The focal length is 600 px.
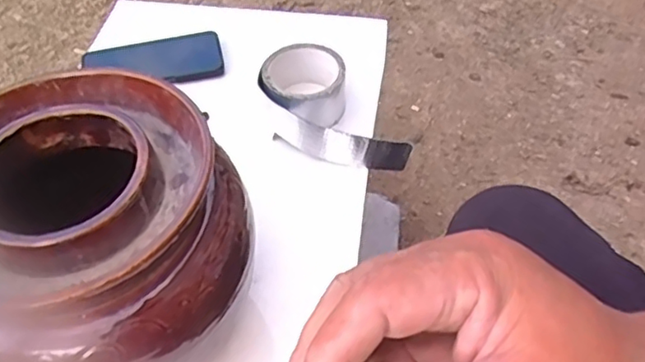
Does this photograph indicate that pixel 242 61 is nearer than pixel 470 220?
No

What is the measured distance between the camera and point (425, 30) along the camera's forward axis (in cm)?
134.6

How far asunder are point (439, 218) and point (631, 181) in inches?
13.86

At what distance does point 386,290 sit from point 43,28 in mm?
1400

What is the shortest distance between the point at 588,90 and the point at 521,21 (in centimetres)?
24.6

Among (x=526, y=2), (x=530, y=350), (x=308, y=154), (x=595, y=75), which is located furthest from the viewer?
(x=526, y=2)

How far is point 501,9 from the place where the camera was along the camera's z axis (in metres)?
1.39

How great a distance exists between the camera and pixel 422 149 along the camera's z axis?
43.38 inches

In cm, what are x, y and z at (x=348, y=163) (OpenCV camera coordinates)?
(2.7, -1.8, 62.2)

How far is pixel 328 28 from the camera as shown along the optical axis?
2.510ft

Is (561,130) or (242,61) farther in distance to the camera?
(561,130)

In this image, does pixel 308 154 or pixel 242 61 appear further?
pixel 242 61

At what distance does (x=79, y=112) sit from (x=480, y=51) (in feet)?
3.42

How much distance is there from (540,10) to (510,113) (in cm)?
36.9

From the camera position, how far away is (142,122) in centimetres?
42.7

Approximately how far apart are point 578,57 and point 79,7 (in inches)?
44.72

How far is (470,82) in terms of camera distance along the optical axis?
123.2 cm

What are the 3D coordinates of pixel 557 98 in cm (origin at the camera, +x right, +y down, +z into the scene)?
(46.9, -16.5, 120.5)

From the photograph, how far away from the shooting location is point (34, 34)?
135.7 cm

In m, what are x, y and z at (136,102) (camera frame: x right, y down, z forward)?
(-0.132, -0.056, 0.428)

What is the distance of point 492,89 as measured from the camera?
4.000 ft

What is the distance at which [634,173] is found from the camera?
3.514 feet

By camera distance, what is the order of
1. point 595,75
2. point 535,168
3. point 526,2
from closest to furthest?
point 535,168
point 595,75
point 526,2
